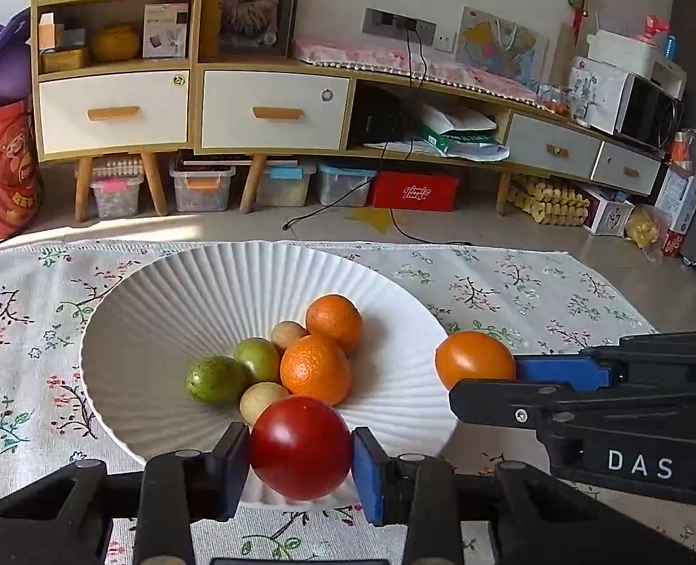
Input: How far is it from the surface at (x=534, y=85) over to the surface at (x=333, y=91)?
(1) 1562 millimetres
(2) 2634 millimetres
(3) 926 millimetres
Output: (3) 926 millimetres
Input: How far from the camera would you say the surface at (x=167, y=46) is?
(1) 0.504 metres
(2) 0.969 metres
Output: (2) 0.969 metres
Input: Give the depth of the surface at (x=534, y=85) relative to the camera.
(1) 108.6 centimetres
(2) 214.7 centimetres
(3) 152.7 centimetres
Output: (3) 152.7 centimetres
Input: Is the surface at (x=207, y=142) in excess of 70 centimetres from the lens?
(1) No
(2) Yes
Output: (2) Yes
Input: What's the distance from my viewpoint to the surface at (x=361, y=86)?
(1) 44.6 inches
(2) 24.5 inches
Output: (1) 44.6 inches
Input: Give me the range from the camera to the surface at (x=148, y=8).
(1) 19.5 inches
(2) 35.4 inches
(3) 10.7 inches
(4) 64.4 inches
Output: (2) 35.4 inches
